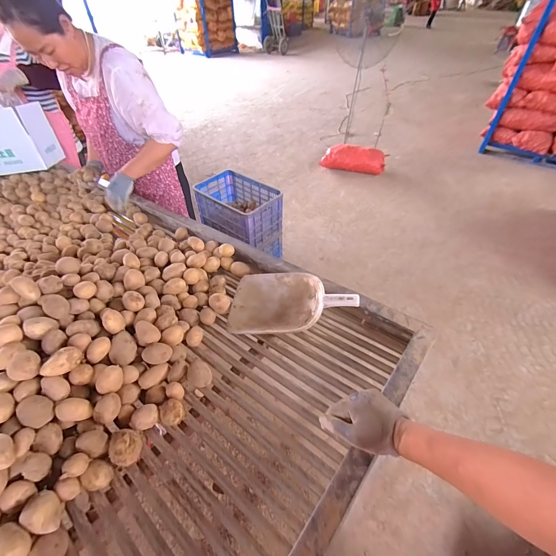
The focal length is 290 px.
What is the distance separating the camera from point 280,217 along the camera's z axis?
1881 mm

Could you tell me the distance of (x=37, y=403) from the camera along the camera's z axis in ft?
1.743

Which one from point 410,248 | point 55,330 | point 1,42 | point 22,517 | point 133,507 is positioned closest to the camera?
point 22,517

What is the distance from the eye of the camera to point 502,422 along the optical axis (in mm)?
1455

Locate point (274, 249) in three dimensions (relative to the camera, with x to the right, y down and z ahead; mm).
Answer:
(-22, -194, 2015)

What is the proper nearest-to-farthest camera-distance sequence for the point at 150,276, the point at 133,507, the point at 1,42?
the point at 133,507
the point at 150,276
the point at 1,42

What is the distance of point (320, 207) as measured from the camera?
265.8 centimetres

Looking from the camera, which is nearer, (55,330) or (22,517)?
(22,517)

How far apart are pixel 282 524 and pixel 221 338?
40.0cm

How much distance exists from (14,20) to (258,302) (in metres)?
1.042

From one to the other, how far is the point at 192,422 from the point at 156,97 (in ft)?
3.519

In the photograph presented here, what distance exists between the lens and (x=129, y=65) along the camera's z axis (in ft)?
3.184

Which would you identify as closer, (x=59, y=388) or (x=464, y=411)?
(x=59, y=388)

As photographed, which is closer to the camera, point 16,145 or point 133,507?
point 133,507

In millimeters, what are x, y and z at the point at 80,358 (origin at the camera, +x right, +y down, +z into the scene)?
(-399, 163, 592)

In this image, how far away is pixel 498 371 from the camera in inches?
63.56

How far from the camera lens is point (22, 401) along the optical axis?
21.03 inches

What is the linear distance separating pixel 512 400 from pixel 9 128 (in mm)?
2841

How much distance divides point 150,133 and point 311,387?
3.457ft

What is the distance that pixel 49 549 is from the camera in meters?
0.433

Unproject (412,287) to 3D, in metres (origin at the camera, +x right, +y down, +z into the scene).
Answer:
(0.922, 0.066, 2.019)

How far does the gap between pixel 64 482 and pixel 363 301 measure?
26.31 inches

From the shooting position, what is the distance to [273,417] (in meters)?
0.594
